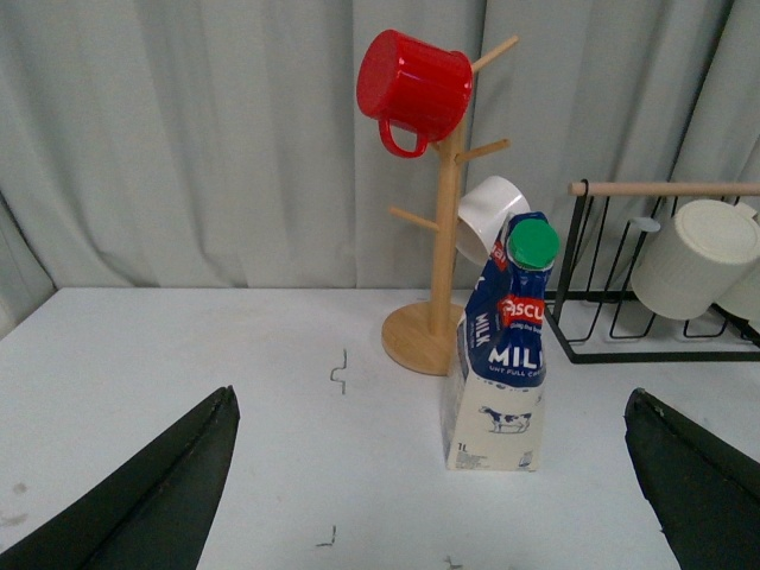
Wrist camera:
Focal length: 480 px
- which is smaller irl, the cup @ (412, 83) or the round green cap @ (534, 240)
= round green cap
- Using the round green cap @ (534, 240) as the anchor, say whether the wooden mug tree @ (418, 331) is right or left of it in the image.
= left
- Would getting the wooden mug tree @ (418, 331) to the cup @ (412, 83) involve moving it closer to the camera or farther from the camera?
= closer
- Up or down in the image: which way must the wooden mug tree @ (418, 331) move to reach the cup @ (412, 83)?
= up
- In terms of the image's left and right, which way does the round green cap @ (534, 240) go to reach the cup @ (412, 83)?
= left
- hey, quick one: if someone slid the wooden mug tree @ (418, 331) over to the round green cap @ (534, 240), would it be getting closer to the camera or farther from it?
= closer
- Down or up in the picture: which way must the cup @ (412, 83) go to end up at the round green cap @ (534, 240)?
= down
